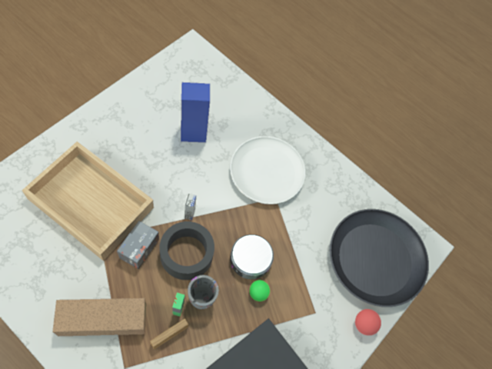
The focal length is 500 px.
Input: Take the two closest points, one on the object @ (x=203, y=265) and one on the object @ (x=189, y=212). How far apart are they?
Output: approx. 0.8 inches
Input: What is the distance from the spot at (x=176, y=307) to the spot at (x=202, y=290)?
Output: approx. 3.4 inches
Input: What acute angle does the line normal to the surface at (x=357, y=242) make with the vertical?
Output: approx. 0°
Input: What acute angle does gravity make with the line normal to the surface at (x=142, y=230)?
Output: approx. 0°
